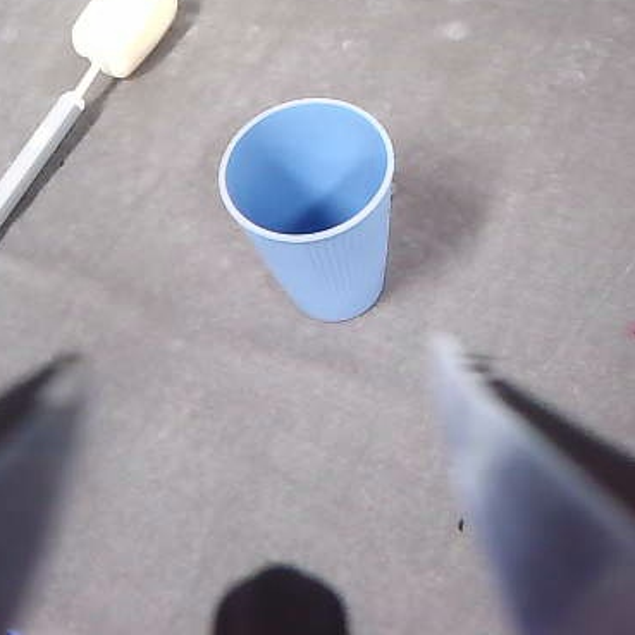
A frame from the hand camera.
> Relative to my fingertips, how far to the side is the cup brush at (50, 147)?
Left by 148 millimetres.
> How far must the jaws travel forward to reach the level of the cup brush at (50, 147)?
399 millimetres.
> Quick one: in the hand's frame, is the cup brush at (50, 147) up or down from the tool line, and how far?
Down by 74 millimetres.
